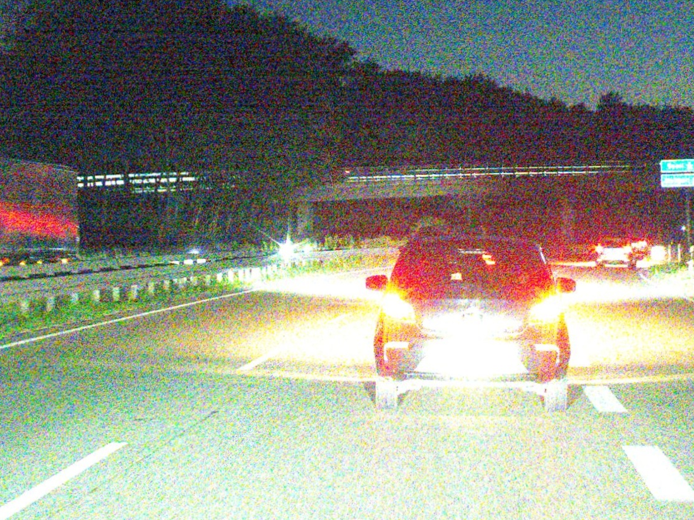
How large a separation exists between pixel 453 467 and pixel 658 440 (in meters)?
2.49

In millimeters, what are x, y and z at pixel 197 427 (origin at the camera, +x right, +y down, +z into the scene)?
(-1143, 1274, 16599)

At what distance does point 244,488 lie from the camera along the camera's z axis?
41.9 feet

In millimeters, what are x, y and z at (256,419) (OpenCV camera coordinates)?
(-720, 1263, 17248)

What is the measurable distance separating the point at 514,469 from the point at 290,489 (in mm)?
1828

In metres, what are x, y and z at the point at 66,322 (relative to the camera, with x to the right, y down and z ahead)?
(-4.18, 0.92, 32.48)

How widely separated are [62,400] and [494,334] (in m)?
4.37

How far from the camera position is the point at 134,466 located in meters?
13.9

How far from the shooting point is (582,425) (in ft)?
55.7

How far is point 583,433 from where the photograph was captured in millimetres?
16359

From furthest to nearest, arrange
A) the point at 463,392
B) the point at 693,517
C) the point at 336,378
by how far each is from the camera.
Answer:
the point at 336,378
the point at 463,392
the point at 693,517

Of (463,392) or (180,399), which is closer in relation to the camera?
(463,392)

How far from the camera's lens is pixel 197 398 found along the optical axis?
19265 millimetres

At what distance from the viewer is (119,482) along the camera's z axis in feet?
42.4

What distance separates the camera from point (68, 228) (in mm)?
71049

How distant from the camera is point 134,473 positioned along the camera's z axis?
13.4m

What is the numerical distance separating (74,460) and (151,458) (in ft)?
1.79

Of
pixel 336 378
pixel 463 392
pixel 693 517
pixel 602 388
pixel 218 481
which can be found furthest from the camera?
pixel 336 378

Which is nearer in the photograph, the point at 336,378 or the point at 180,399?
the point at 180,399

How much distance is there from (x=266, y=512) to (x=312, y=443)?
383cm

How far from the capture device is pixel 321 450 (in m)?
15.0

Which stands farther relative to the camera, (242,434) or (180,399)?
(180,399)

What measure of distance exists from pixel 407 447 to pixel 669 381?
7.32m
